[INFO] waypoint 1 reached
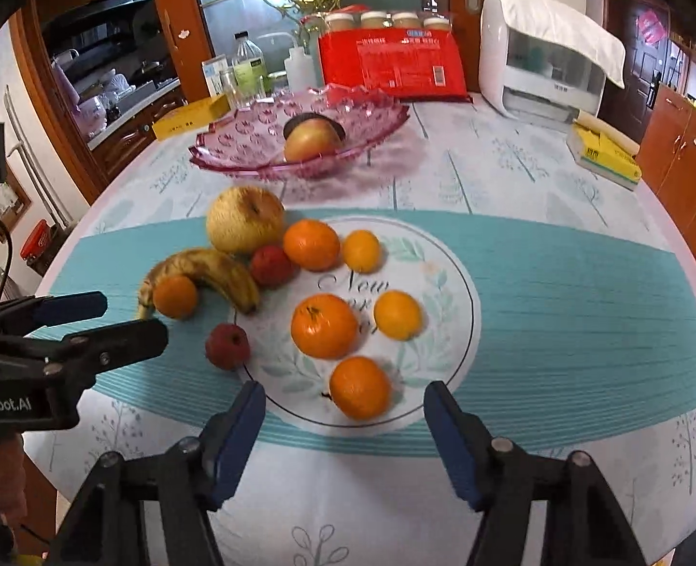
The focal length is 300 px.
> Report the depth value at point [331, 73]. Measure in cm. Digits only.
44.8
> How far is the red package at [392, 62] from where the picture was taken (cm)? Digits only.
43.6
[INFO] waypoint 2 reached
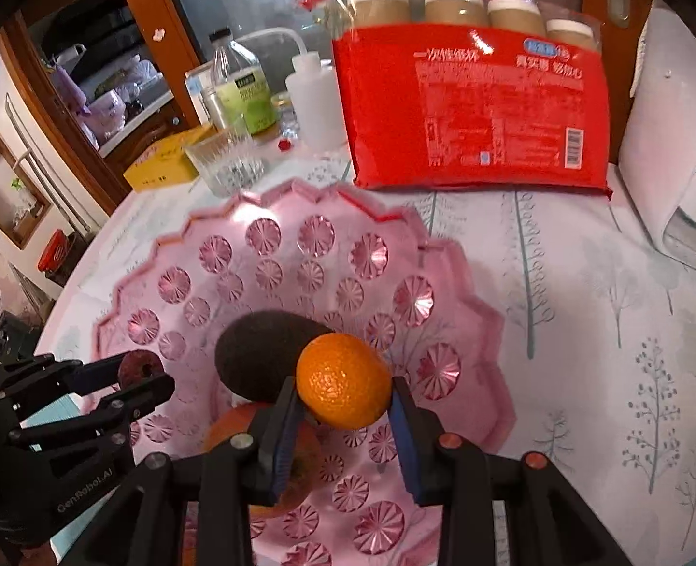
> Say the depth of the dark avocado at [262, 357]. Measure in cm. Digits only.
15.0
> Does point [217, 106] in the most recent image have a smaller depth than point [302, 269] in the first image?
no
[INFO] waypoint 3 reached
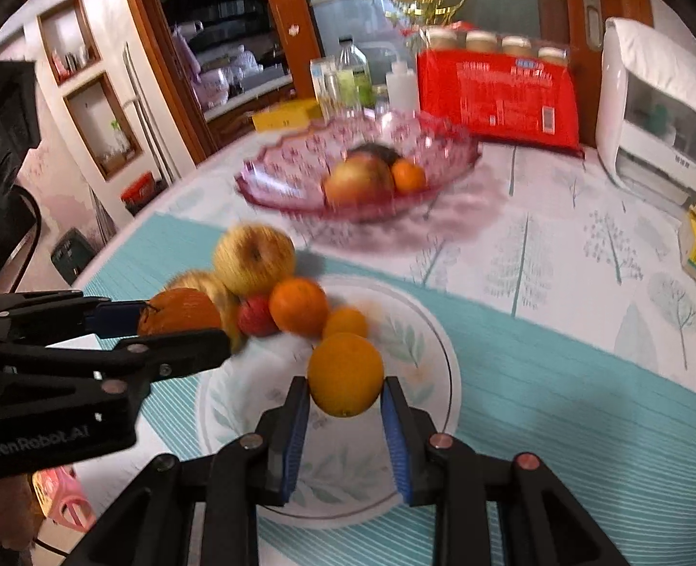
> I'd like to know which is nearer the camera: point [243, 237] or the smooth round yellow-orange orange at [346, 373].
smooth round yellow-orange orange at [346, 373]
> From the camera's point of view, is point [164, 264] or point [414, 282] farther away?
point [164, 264]
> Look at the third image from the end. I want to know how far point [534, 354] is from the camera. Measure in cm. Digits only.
19.0
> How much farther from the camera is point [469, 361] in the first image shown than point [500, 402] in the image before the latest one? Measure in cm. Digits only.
9.2
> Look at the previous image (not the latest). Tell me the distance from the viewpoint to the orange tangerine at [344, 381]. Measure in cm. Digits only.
10.2
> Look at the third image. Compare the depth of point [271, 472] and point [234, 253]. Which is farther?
point [234, 253]
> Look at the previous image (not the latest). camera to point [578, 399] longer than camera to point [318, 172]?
no
